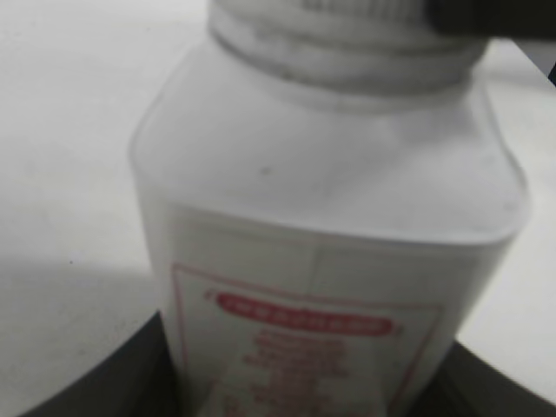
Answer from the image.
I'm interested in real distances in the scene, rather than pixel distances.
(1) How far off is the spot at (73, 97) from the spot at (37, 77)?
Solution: 1.1 inches
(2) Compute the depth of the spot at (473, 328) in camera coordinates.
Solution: 5.9 inches
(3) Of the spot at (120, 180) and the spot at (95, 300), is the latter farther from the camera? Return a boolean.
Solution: false
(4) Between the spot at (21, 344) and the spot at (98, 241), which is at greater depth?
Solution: the spot at (98, 241)
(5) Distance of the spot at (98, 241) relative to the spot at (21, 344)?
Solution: 1.6 inches
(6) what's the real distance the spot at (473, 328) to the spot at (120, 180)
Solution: 5.8 inches
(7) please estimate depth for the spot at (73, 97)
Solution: 8.7 inches
